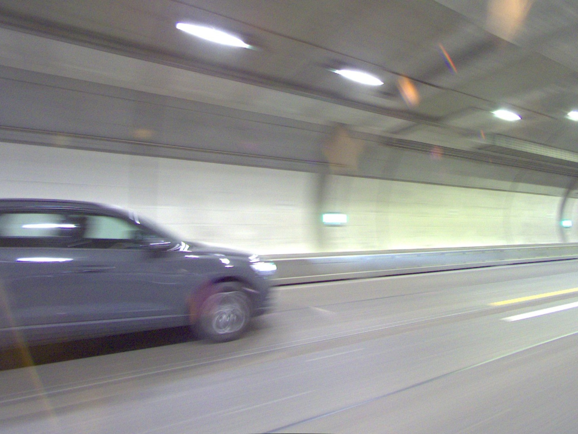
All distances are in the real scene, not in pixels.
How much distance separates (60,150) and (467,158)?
1658 centimetres

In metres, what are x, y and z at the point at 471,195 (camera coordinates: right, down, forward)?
(9.68, -1.10, 18.68)

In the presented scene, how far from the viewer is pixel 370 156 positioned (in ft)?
47.2

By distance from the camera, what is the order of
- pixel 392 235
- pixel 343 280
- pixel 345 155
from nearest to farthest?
pixel 343 280 < pixel 345 155 < pixel 392 235

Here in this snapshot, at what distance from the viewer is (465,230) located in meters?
18.6

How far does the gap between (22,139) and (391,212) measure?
43.8 ft

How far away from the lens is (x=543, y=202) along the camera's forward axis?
22464 mm

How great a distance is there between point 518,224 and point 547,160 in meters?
3.87

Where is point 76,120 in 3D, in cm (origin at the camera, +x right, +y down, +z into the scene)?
(-554, -242, 936)

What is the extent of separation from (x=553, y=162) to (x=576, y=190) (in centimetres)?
550

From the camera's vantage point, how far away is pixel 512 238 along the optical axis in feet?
67.9

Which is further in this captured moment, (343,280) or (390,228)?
(390,228)

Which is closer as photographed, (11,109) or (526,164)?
(11,109)

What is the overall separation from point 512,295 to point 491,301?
99 cm

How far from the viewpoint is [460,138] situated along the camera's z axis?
15112 mm

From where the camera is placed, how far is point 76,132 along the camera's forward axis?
950 cm

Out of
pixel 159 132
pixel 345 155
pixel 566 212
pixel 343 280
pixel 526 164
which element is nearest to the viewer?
pixel 343 280

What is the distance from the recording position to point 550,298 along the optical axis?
695 centimetres

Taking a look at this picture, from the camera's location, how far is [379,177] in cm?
1518

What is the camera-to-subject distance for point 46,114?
29.7ft

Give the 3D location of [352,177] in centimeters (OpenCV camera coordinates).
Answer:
(262, -155, 1451)

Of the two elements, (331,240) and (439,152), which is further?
(439,152)

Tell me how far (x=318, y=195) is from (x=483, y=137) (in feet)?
27.4
